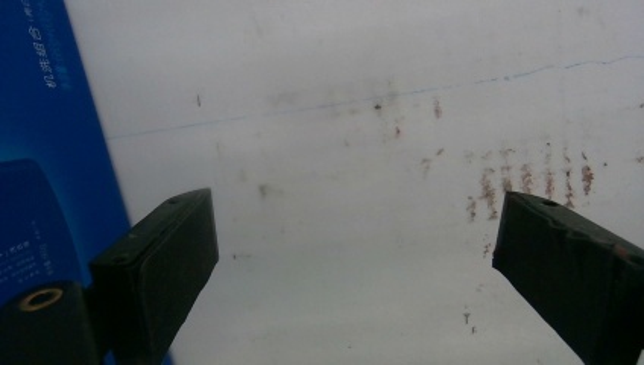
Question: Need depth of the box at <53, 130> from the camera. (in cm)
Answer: 14.2

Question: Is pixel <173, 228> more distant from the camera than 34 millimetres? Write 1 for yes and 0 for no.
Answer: 1

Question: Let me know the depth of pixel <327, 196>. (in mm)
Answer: 184

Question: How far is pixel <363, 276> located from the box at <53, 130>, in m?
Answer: 0.169

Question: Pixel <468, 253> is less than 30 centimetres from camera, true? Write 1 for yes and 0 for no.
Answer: 1

